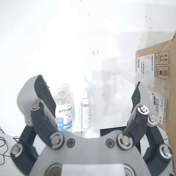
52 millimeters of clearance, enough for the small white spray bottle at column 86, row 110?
yes
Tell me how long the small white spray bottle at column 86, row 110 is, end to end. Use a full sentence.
Taking its longest dimension, the small white spray bottle at column 86, row 110 measures about 153 millimeters.
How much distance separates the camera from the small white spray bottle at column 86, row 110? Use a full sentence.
The distance from the camera to the small white spray bottle at column 86, row 110 is 332 millimeters.
